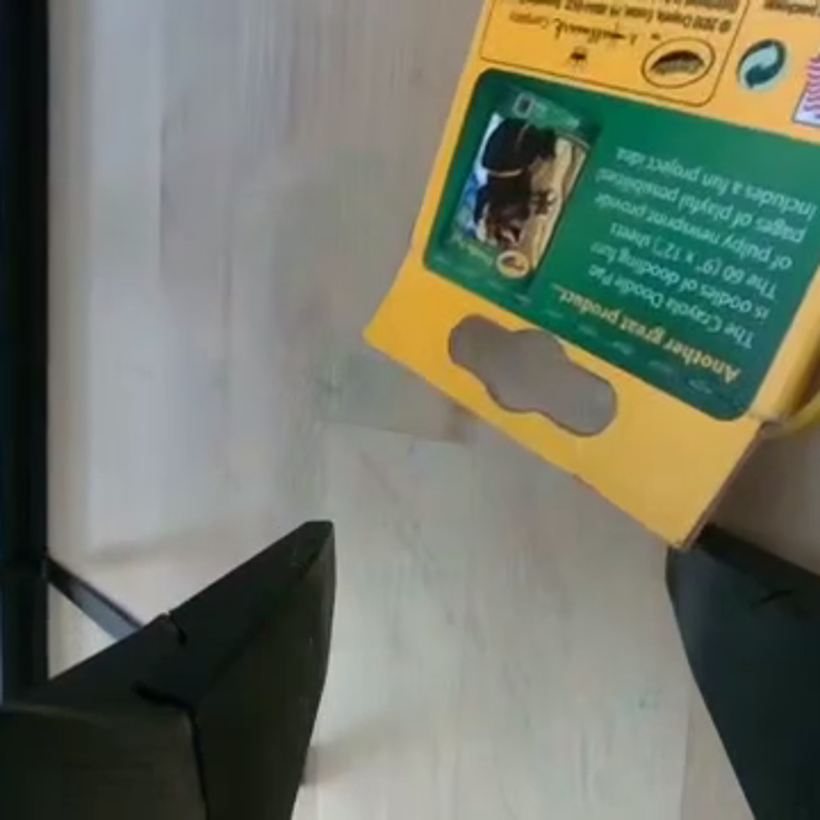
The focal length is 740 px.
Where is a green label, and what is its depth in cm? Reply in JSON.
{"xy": [679, 228], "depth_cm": 9.2}
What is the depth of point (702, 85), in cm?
8.9
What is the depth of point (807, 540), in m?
0.097
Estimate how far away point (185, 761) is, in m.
0.058
